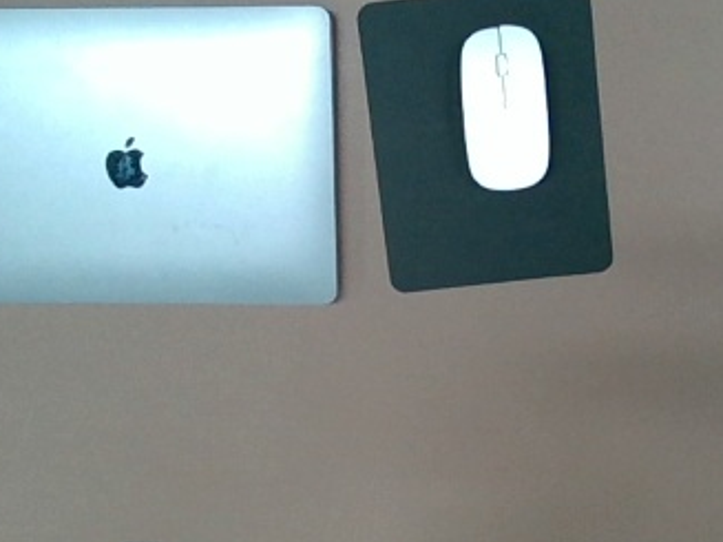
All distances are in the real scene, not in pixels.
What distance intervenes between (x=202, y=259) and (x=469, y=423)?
0.768ft

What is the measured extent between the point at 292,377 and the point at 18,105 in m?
0.280

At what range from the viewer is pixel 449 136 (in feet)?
2.018

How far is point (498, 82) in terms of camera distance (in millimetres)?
584

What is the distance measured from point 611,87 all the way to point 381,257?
207 millimetres

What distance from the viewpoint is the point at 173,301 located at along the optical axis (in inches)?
26.06

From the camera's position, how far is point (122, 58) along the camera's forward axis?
0.634m

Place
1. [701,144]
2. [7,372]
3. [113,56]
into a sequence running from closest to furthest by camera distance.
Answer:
1. [701,144]
2. [113,56]
3. [7,372]

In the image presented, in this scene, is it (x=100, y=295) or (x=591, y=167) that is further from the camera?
(x=100, y=295)

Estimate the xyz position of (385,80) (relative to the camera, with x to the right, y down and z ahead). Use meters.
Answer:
(0.019, -0.136, 0.615)

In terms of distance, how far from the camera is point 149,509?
69.7 cm

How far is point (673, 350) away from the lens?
617 mm

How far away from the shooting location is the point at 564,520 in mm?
651

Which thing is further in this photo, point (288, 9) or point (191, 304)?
point (191, 304)

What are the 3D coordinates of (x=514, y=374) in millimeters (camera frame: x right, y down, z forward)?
(116, 78, 638)

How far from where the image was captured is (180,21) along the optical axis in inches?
24.54

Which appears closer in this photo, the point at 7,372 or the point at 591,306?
the point at 591,306

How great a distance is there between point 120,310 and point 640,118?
411 millimetres

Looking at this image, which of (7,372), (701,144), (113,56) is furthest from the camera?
(7,372)

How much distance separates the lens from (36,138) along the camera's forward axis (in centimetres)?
65.3

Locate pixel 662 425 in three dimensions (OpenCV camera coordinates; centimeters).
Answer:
(22.8, 11.8, 62.8)

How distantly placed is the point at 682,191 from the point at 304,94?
280 millimetres

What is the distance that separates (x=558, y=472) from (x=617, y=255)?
0.173m
